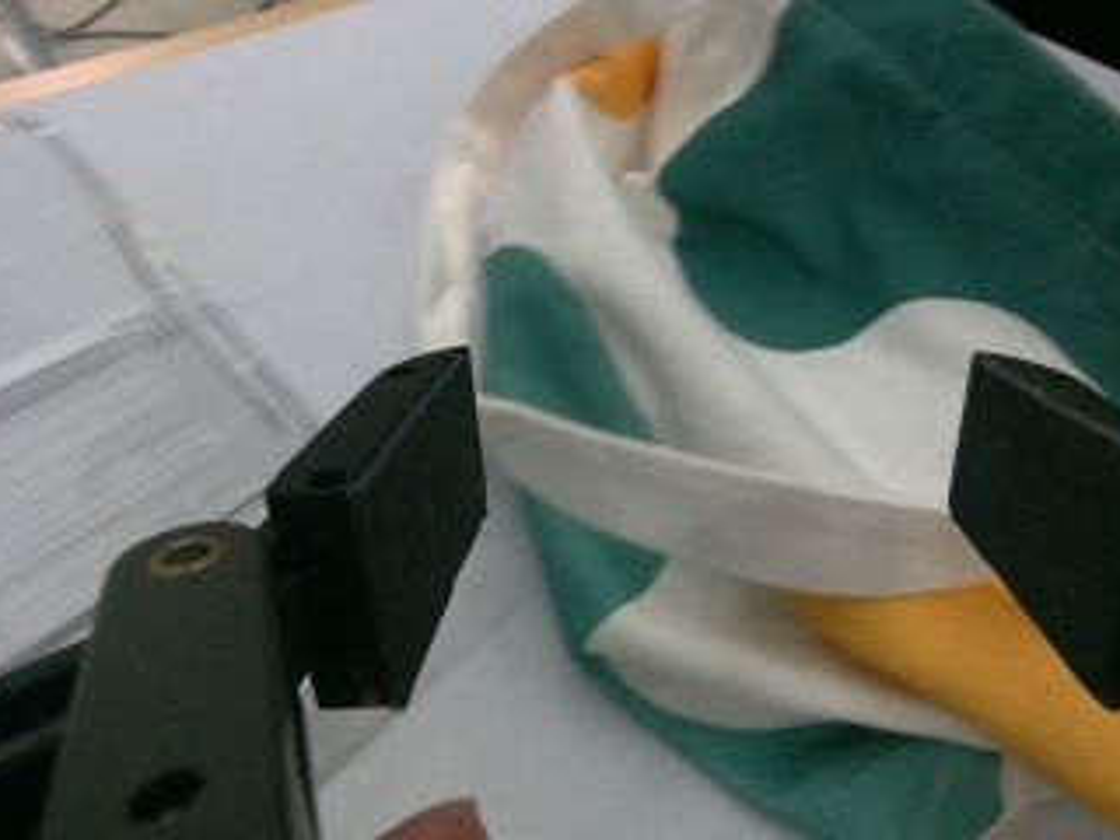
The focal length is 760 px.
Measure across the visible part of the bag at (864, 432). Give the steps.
Real size ≈ 19.4 cm
Opposite edges: (655, 731), (1098, 101)
Size in pixels = √((1098 - 655)² + (731 - 101)²) = 770 px
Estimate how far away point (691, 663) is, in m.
0.183
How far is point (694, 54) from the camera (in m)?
0.256
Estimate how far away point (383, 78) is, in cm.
37.5
